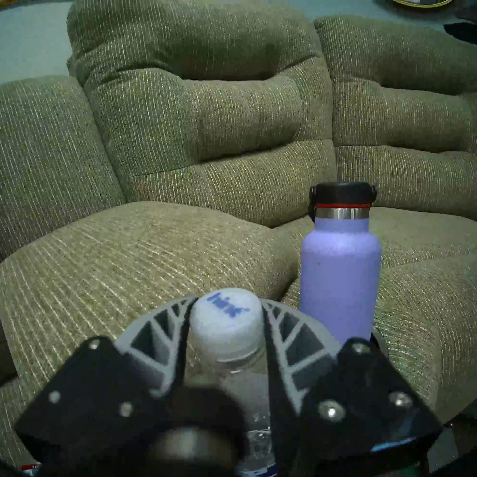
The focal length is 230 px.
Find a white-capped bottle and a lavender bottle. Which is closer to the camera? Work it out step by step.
White-capped bottle: pixel (227, 324), depth ≈ 10.4 cm
Lavender bottle: pixel (341, 253), depth ≈ 18.8 cm
Compare the depths: 10.4 < 18.8
Answer: white-capped bottle
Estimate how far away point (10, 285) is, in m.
0.223
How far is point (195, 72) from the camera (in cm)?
53.3
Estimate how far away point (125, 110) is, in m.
0.456
